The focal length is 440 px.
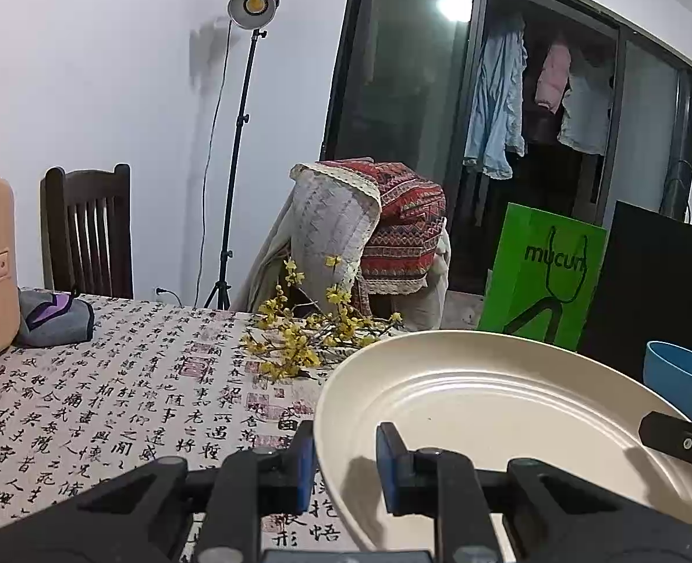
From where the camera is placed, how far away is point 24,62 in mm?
585

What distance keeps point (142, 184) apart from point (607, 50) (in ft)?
9.39

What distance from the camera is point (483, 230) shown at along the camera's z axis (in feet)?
9.74

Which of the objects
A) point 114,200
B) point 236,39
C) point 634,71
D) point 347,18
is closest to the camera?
point 114,200

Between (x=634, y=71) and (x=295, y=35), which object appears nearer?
(x=295, y=35)

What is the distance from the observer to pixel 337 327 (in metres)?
0.63

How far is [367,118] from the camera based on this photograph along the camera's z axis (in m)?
2.11

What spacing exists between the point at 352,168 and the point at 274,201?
0.76 metres

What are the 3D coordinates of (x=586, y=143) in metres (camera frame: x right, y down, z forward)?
(1.745, -1.051, 2.744)

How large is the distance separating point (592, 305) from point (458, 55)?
1.80 metres

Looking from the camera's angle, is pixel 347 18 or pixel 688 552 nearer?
pixel 688 552

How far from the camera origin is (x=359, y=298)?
1068mm

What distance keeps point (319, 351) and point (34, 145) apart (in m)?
0.72

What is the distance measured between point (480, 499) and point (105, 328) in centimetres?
66.9

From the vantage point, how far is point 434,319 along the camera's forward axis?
1.41 metres

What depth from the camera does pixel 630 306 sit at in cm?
67.0

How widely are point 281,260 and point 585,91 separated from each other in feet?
8.78

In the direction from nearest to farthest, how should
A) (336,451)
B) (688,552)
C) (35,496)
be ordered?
(688,552) < (336,451) < (35,496)

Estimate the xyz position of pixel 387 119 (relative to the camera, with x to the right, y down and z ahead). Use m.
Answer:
(0.206, -0.826, 2.113)

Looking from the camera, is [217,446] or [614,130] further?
[614,130]

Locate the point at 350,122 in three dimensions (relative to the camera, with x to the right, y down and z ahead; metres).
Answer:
(0.019, -0.797, 2.082)

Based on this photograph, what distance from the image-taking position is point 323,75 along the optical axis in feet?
6.13

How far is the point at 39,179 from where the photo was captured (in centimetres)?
74.1
